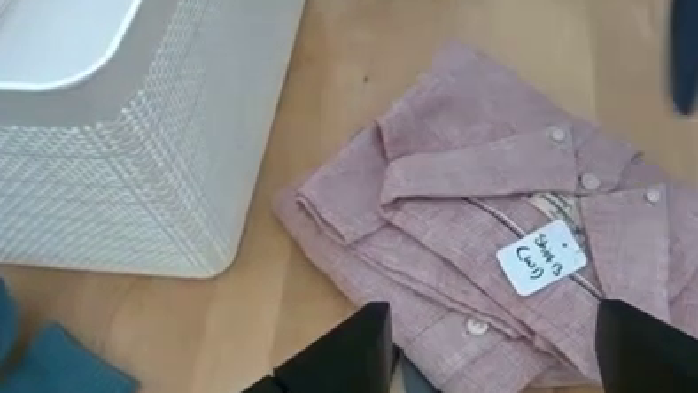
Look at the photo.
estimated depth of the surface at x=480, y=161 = 0.387 m.
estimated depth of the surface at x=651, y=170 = 0.380 m.
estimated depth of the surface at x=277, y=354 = 0.388 m.
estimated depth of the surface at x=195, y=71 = 0.315 m.
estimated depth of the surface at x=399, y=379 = 0.367 m.
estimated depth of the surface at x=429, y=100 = 0.418 m.
